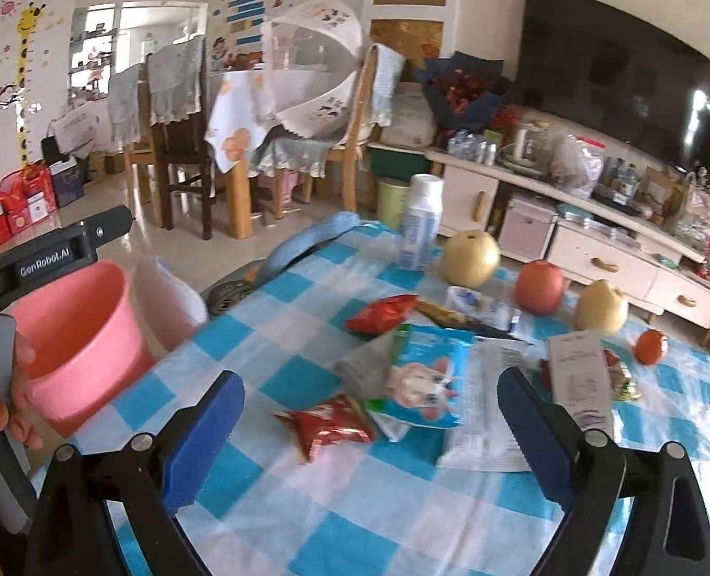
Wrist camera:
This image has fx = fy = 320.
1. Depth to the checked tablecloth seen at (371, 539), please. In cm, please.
17.0 centimeters.
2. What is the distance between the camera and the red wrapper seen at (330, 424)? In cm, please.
22.2 centimeters.
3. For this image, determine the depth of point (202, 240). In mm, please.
1436 millimeters.
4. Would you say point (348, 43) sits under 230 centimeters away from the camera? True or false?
True.
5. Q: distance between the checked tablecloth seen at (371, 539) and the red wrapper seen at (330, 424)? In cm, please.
9.2 centimeters.
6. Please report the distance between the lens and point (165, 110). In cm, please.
104.7 centimeters.
